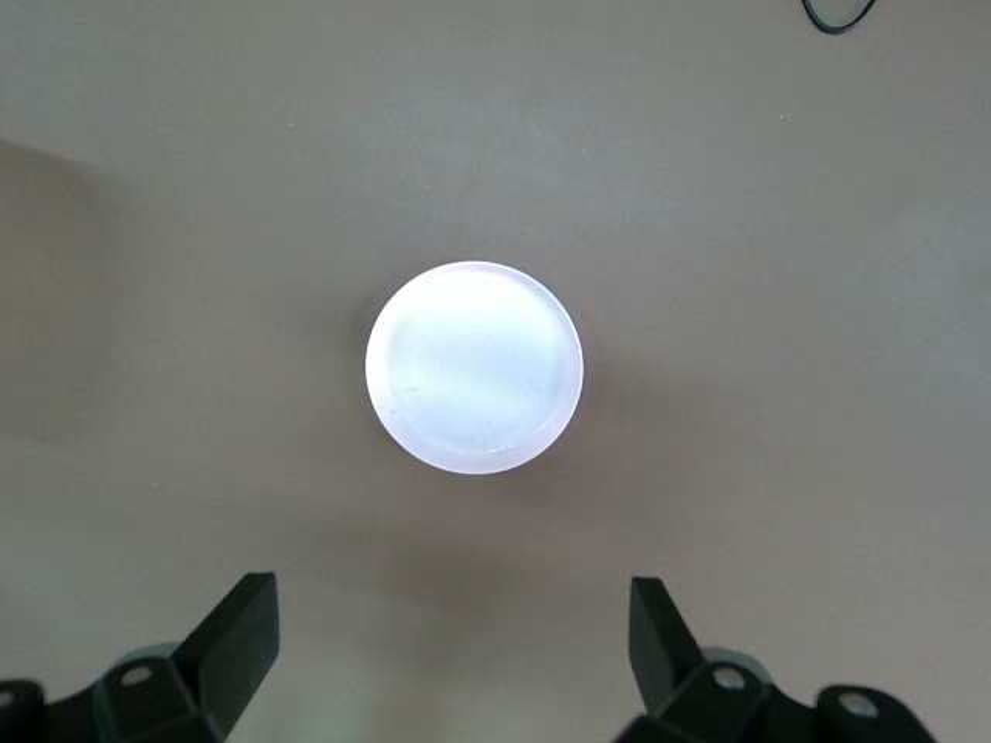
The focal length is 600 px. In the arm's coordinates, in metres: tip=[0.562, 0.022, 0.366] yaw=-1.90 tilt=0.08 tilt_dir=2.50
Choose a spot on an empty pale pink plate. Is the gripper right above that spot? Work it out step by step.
Empty pale pink plate: pixel (476, 366)
Where the gripper would land: (492, 363)
Offset right in the picture: about -0.014 m
Offset up in the picture: about -0.002 m
Picture right, in the arm's axes = (cos(yaw), sin(yaw)) = (cos(-1.90), sin(-1.90)) = (-0.323, -0.946)
Picture up, in the arm's axes = (-sin(yaw), cos(yaw)) = (0.946, -0.323)
Move = offset right * picture right + offset up * picture up = -0.014 * (-0.323, -0.946) + (-0.002) * (0.946, -0.323) = (0.003, 0.014) m
New position = tip + move = (0.562, 0.022) + (0.003, 0.014) = (0.565, 0.036) m
Distance to move = sqrt(0.003^2 + 0.014^2) = 0.014 m
Lined up (within 0.02 m)? 0.014 < 0.02, so yes
